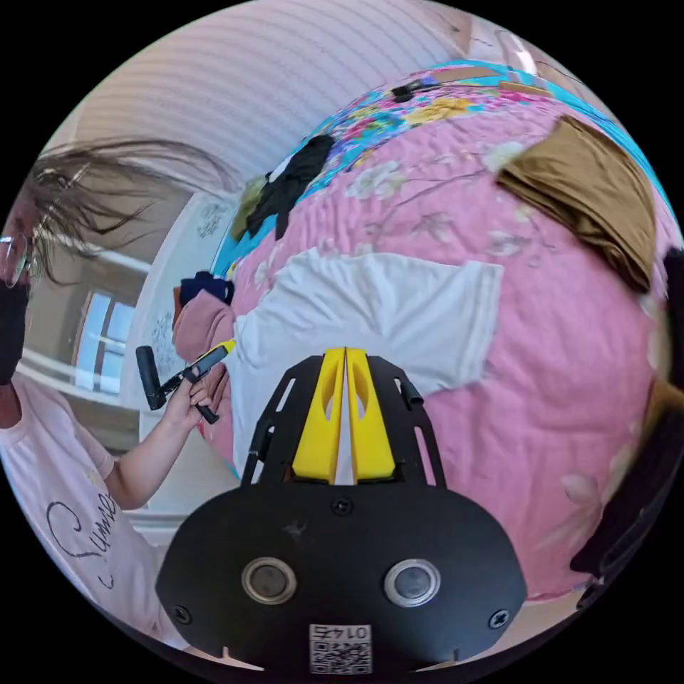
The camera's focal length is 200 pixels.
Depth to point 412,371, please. about 18.9cm
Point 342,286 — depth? about 29.1cm
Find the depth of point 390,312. about 22.4cm
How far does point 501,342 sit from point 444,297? about 7.4cm
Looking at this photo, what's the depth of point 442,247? about 19.5cm
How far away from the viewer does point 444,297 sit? about 18.7cm
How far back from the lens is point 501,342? about 13.9cm
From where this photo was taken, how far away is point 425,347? about 18.6cm
